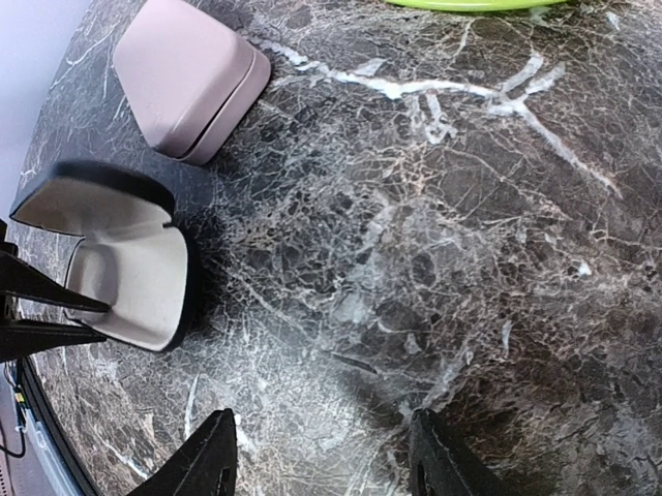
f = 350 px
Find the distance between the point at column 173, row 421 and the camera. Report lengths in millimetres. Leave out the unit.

165

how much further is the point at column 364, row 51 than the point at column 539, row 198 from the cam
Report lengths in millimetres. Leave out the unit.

39

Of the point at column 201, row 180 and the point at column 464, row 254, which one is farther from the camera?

point at column 201, row 180

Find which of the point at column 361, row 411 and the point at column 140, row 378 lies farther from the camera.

point at column 140, row 378

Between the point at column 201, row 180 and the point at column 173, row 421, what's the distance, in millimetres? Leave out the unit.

130

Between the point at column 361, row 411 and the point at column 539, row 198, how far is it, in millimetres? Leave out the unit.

92

